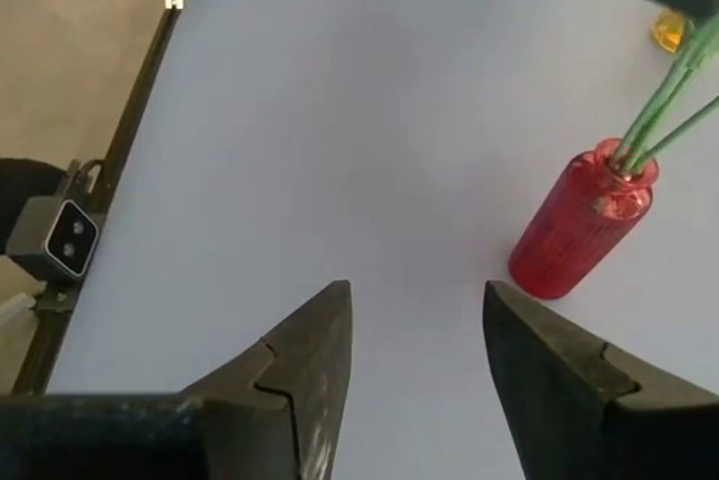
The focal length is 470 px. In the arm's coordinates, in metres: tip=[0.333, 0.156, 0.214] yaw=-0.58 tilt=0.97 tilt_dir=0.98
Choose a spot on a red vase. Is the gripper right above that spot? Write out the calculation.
Red vase: pixel (597, 200)
Where the gripper would land: (387, 456)
Offset right in the picture: about 0.113 m
Offset up in the picture: about 0.110 m
Picture right, in the arm's axes = (cos(yaw), sin(yaw)) = (cos(-0.58), sin(-0.58)) = (0.836, -0.548)
Picture up, in the arm's axes = (-sin(yaw), cos(yaw)) = (0.548, 0.836)
Move = offset right * picture right + offset up * picture up = 0.113 * (0.836, -0.548) + 0.110 * (0.548, 0.836) = (0.155, 0.030) m
Target = tip + move = (0.333, 0.156) + (0.155, 0.030) = (0.488, 0.186) m
Length of the move = sqrt(0.155^2 + 0.030^2) = 0.158 m
Lined up (within 0.02 m)? 0.158 >= 0.02, so no
